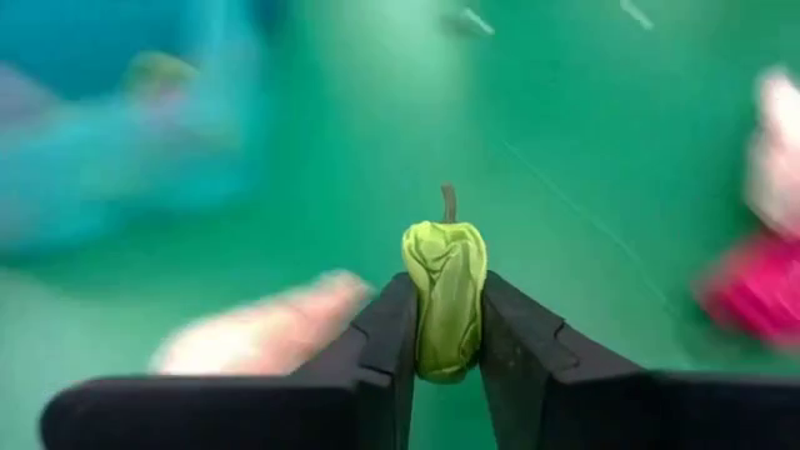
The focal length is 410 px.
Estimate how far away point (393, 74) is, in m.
0.224
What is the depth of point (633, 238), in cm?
14.6
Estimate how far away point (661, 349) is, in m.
0.125
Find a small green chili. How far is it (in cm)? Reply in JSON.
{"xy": [446, 294], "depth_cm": 9.1}
